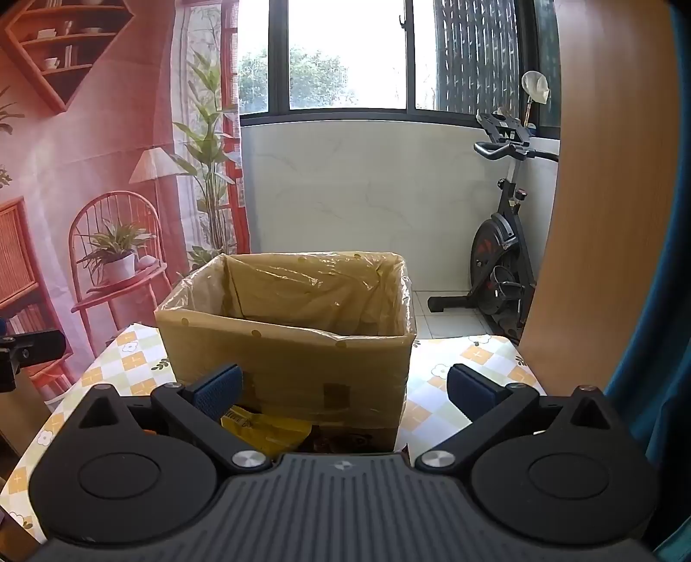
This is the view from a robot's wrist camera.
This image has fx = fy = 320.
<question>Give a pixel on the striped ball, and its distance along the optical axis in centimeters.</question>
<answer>Striped ball not found</answer>
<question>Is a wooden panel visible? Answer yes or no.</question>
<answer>Yes</answer>
